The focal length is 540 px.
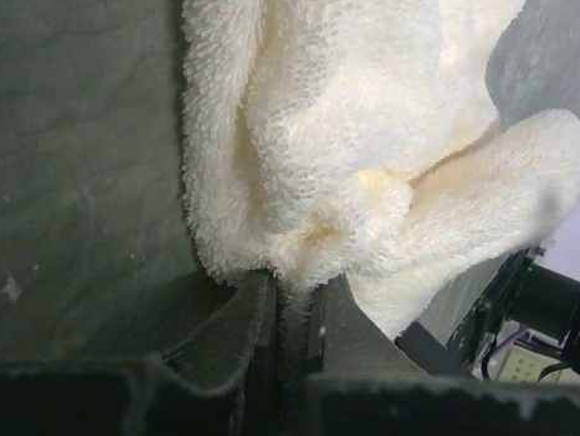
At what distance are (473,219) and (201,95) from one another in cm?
8.7

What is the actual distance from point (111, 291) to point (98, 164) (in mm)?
28

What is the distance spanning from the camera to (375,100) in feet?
0.415

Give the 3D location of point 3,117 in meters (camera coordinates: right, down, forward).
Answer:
(-0.042, -0.015, 0.081)

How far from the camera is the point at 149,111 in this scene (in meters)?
0.102

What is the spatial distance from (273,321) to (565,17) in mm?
366

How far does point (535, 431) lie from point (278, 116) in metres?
0.090

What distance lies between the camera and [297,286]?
119 millimetres

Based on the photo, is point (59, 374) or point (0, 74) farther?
point (0, 74)

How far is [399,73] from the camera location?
0.129 meters

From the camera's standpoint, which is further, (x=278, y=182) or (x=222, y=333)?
(x=278, y=182)

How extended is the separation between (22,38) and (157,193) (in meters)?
0.041

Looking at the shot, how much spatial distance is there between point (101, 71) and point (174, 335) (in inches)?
2.65

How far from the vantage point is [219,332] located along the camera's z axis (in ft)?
0.304

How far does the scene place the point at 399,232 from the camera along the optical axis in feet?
0.478

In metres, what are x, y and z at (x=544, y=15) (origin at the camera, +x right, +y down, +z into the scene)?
(0.154, -0.122, 0.313)

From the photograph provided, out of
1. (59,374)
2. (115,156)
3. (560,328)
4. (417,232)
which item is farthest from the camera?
(560,328)

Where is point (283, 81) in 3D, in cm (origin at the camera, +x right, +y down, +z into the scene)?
(-0.1, -2.8, 11.1)

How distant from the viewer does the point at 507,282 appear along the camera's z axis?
494 mm

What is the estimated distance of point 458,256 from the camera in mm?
159

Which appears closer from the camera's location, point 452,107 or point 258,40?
point 258,40

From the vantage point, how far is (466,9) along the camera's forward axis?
0.153 metres

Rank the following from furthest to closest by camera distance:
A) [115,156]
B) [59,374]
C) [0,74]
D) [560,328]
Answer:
[560,328] → [115,156] → [0,74] → [59,374]
